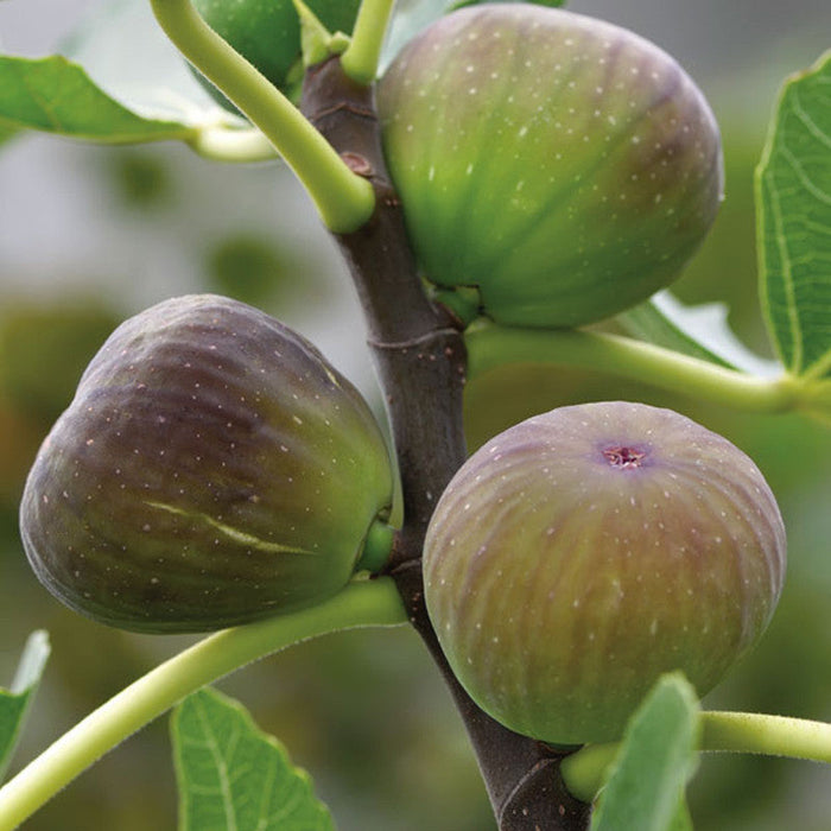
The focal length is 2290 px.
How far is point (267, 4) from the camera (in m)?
0.321
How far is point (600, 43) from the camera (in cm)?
30.6
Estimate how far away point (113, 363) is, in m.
0.290
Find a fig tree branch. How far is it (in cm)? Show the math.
Pixel: (426, 432)
Edges: (331, 58), (527, 830)
Size in the image = √((527 - 331)² + (830 - 58)²) = 796 px
Physical size ≈ 10.6 cm
Distance = focal length · physical size / size in the image = 2290 · 10.6 / 796 = 30.5 cm
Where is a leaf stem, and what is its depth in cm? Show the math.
Pixel: (629, 363)
Edges: (465, 335), (800, 394)
Size in the image = √((800 - 465)² + (394 - 335)²) = 340 px
Physical size ≈ 4.8 cm
Distance = focal length · physical size / size in the image = 2290 · 4.8 / 340 = 32.3 cm
